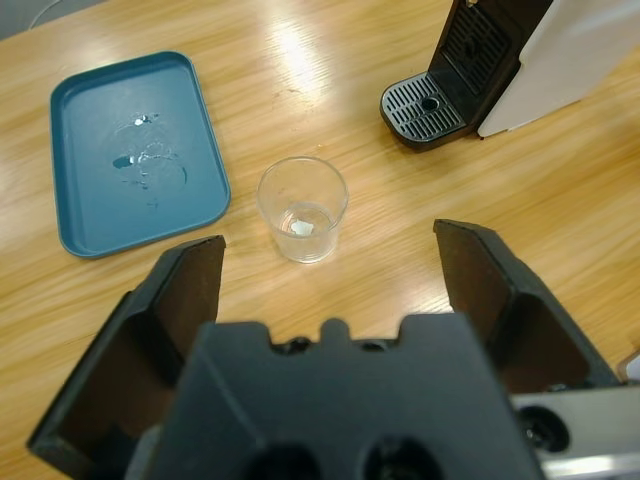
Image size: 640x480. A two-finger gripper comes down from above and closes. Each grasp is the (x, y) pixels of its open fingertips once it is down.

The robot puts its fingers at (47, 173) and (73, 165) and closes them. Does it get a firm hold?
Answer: Yes

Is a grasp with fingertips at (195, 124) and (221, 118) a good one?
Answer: Yes

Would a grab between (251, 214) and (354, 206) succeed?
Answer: Yes

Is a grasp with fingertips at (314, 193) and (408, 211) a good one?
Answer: No

